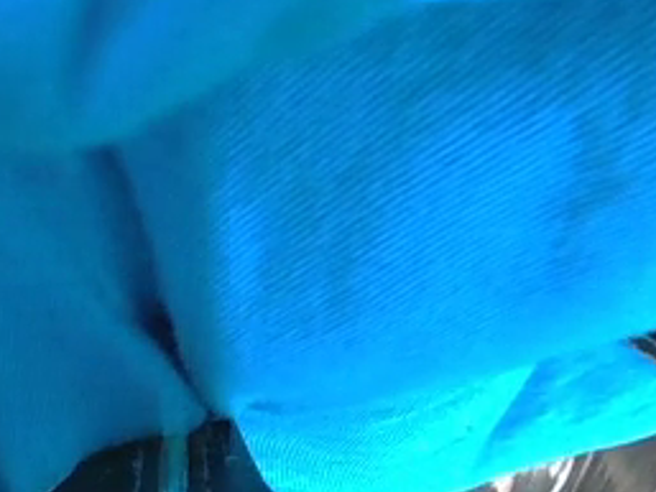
Compute the depth of the surface at (373, 14) in camera coordinates. Answer in a sentence.
The camera sees the surface at (373, 14) at a depth of 102mm.
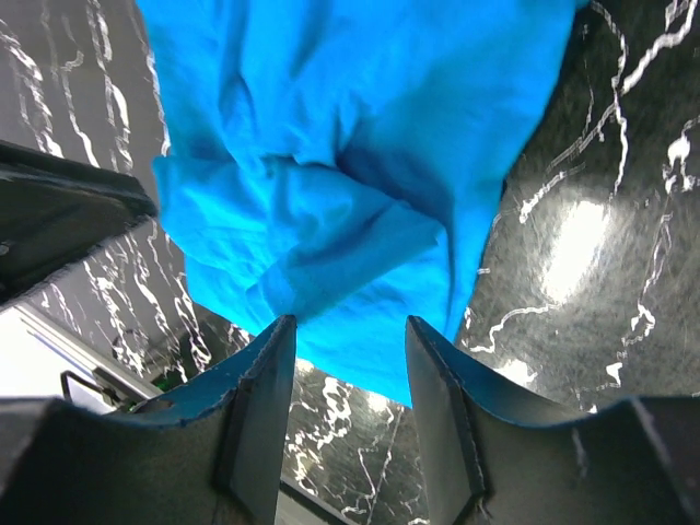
Compute the depth of the surface at (291, 473) in camera coordinates. Answer in a sentence.
The camera sees the surface at (291, 473) at a depth of 451mm.
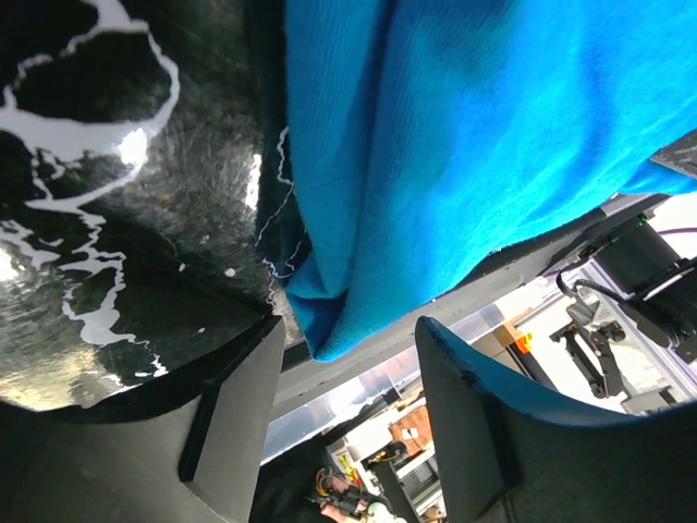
Compute the depth of the surface at (455, 436) in camera coordinates. Answer in a sentence.
The camera sees the surface at (455, 436) at a depth of 89mm.
